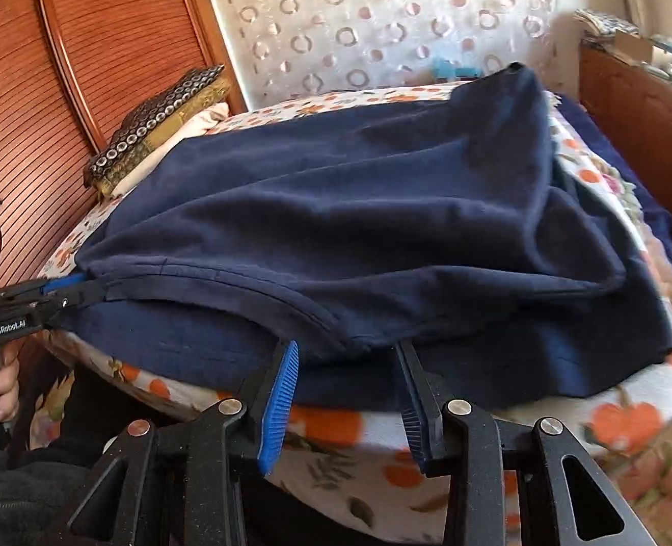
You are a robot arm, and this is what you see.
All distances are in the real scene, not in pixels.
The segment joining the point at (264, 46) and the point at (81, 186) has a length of 70 inches.
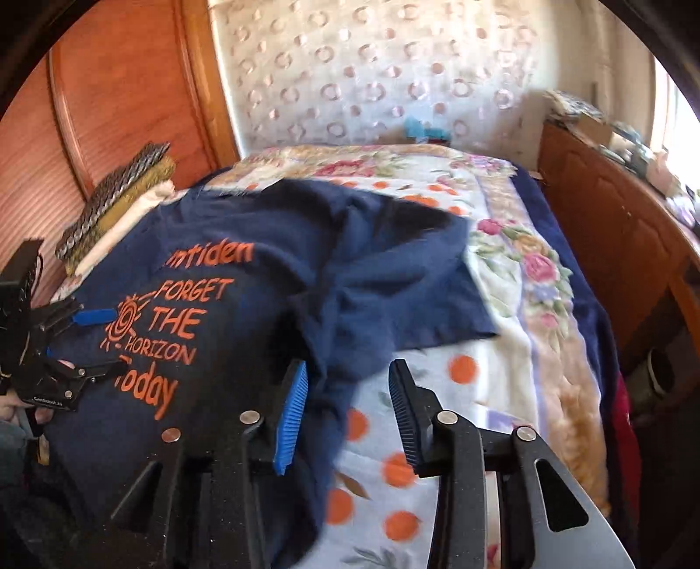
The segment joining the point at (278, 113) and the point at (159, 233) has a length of 81 inches.
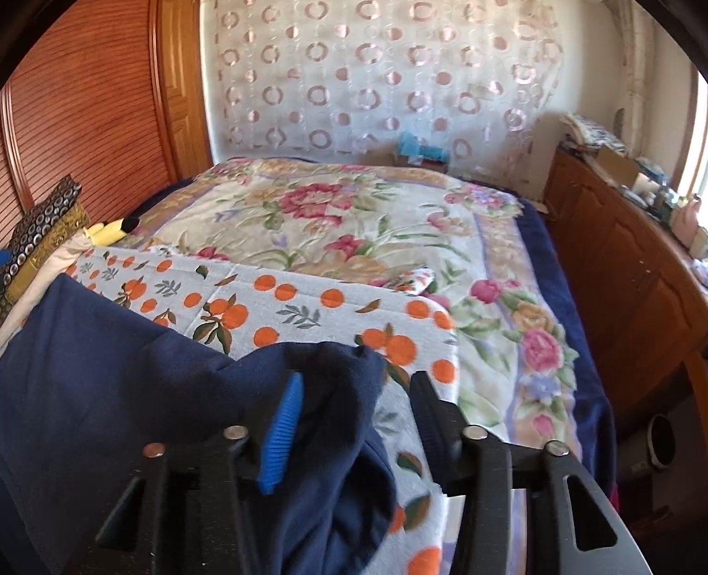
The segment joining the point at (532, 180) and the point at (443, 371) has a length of 76 inches.
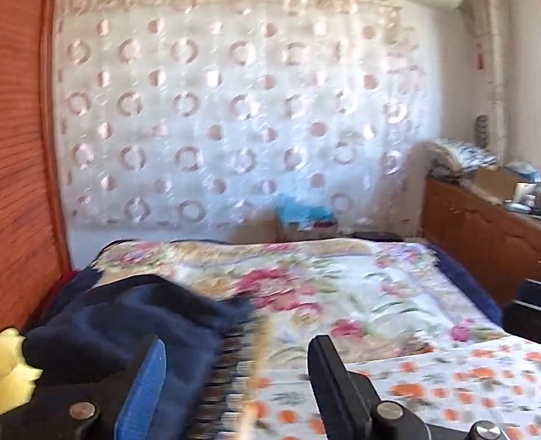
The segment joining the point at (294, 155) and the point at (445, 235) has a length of 42 inches.
